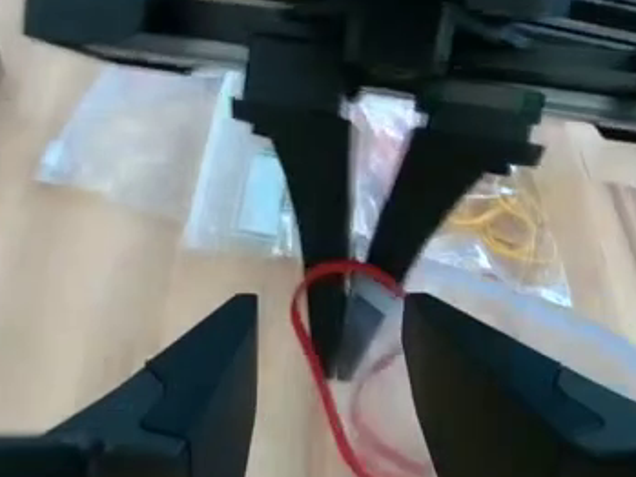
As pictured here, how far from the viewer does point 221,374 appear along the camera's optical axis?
0.235ft

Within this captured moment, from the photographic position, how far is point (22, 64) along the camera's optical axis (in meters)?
0.352

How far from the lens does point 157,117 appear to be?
351 millimetres

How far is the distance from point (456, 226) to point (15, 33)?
0.304 m

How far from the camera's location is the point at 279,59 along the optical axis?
0.446 ft

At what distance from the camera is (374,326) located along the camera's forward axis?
0.508 feet

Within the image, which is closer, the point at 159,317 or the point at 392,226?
the point at 392,226

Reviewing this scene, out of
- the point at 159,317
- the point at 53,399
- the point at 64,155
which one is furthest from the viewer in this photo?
the point at 64,155

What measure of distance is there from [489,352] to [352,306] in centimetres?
7.5

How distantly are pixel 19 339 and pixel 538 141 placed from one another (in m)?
0.357

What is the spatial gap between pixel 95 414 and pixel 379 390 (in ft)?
0.844

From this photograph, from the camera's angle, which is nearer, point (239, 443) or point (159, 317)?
point (239, 443)

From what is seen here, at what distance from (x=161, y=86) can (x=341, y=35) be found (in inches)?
10.07

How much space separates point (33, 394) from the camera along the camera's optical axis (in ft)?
0.860

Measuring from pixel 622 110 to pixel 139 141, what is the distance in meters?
0.269

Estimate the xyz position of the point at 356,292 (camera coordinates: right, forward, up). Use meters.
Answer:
(0.010, 0.153, -0.014)

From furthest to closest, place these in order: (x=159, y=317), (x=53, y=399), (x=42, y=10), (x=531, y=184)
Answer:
(x=531, y=184) > (x=159, y=317) > (x=53, y=399) > (x=42, y=10)

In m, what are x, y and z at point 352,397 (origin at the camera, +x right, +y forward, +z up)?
(0.017, 0.300, -0.080)

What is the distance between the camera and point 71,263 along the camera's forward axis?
29.7 cm

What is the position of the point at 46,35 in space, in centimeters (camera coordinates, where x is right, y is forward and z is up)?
(-6.4, 13.4, 4.8)

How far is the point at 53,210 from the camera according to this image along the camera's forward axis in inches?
12.17

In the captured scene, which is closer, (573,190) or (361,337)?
(361,337)

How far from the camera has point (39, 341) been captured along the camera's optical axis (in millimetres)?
274
